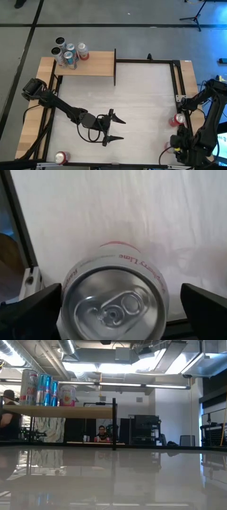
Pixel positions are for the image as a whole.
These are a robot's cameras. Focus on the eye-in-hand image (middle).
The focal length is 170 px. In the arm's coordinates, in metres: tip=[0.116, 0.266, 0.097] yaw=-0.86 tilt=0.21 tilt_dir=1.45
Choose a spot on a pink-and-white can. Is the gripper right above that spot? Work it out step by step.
Pink-and-white can: at (116, 307)
Spot straight below the gripper: (124, 291)
Offset right in the image ≈ -0.003 m
Offset up in the image ≈ 0.000 m
Image right, in the arm's axes = (cos(yaw), sin(yaw)) = (cos(-0.86), sin(-0.86)) = (0.652, -0.758)
Image up, in the arm's axes = (-sin(yaw), cos(yaw)) = (0.758, 0.652)
Move = offset right × image right + offset up × image up = -0.003 × (0.652, -0.758) + 0.000 × (0.758, 0.652) = (-0.002, 0.002) m
Goal = tip + move = (0.116, 0.266) + (-0.002, 0.002) = (0.114, 0.268) m
Length of the move = √((-0.002)² + 0.002²) = 0.003 m
Lined up (within 0.02 m)? 0.003 < 0.02, so yes
